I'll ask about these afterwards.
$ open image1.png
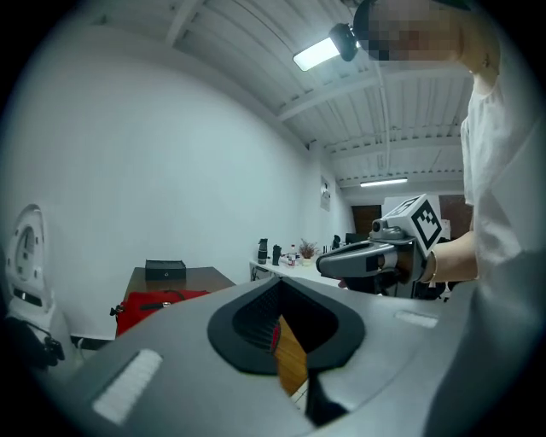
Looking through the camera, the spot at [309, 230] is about 1.98 m away.
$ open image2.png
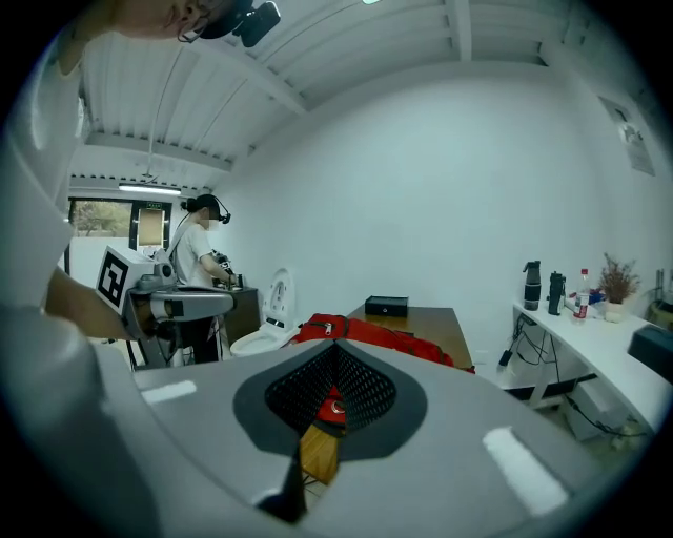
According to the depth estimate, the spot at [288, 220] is 1.47 m from the camera.
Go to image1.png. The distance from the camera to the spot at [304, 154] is 2.15 m.
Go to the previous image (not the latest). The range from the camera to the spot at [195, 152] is 0.86 m.
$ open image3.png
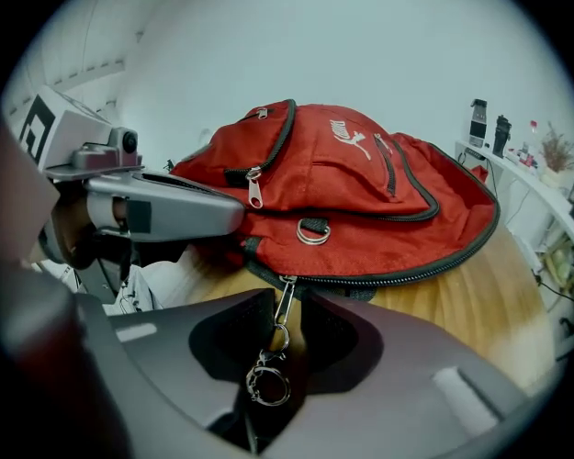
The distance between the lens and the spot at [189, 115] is 0.88 m.
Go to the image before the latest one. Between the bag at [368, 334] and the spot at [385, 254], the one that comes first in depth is the bag at [368, 334].
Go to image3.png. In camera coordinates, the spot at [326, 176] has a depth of 0.12 m.
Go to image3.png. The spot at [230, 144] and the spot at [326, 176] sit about 0.12 m from each other.
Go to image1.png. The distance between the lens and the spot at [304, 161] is 2.16 m.
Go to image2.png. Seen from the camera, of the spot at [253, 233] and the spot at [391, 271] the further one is the spot at [253, 233].
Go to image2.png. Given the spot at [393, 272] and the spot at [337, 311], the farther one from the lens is the spot at [337, 311].
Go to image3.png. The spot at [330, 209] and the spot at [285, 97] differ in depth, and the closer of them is the spot at [330, 209].
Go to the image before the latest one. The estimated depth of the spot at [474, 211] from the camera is 0.72 m.
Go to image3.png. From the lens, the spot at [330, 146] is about 0.13 m away.
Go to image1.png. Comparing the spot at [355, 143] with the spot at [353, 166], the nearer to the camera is the spot at [355, 143].
